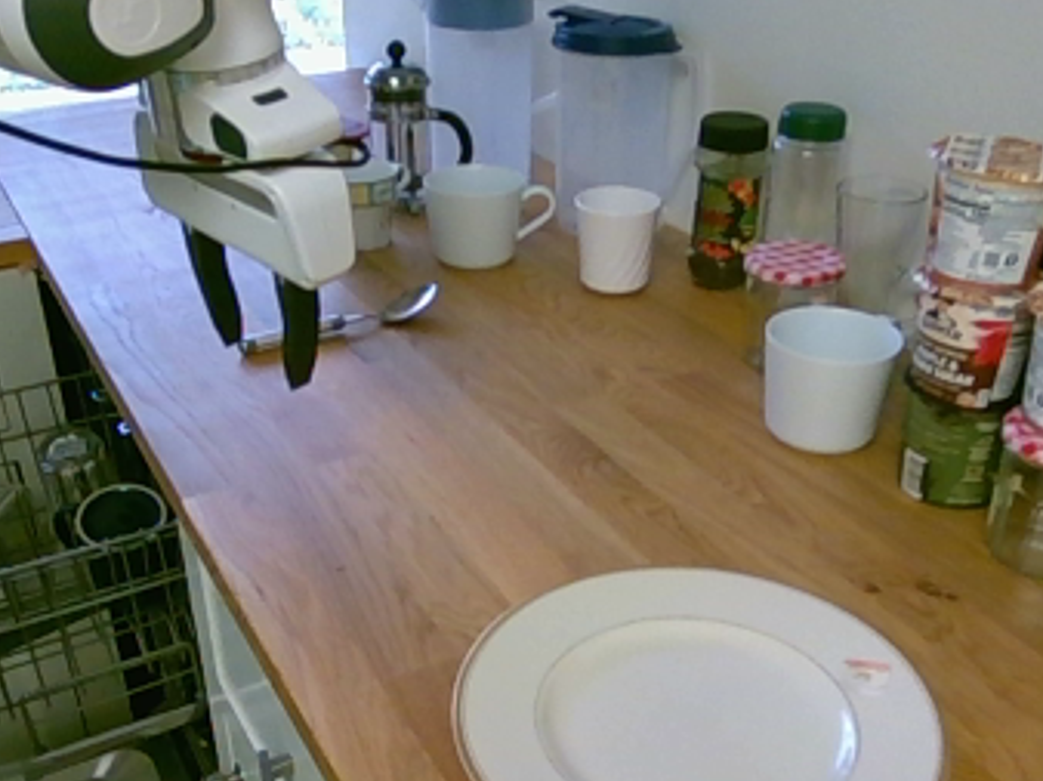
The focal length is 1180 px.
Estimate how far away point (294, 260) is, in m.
0.729
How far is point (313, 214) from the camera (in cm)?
70.6
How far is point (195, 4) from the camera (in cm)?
63.5
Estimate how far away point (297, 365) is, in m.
0.812
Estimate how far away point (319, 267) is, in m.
0.723
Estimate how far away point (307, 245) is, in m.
0.711
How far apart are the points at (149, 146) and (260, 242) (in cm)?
13.0
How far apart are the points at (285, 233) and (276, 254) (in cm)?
2.5
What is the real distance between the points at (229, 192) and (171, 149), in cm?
7.3
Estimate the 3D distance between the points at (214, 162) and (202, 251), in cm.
11.4
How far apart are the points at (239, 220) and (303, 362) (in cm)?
10.6
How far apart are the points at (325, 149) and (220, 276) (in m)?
0.169
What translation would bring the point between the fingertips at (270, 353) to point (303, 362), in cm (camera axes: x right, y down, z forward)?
3.1, 1.2, -4.1
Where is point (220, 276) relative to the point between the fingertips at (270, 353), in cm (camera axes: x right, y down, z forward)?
-3.3, -5.3, -1.1
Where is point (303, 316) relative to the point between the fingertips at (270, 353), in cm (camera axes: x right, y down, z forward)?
3.6, -1.5, -6.8
